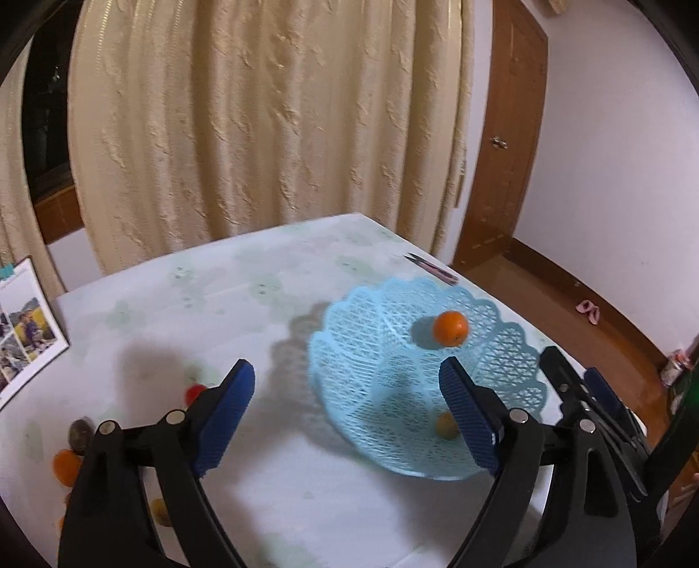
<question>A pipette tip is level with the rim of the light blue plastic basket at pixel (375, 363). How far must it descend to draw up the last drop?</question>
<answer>1.9 inches</answer>
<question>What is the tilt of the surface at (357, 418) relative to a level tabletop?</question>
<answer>48 degrees</answer>
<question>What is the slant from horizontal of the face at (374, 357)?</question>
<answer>23 degrees</answer>
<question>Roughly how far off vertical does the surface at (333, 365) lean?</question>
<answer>36 degrees</answer>
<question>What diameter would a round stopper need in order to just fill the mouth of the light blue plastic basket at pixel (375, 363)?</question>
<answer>7.8 inches</answer>
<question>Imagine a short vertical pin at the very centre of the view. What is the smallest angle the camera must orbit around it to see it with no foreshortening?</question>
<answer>37 degrees</answer>
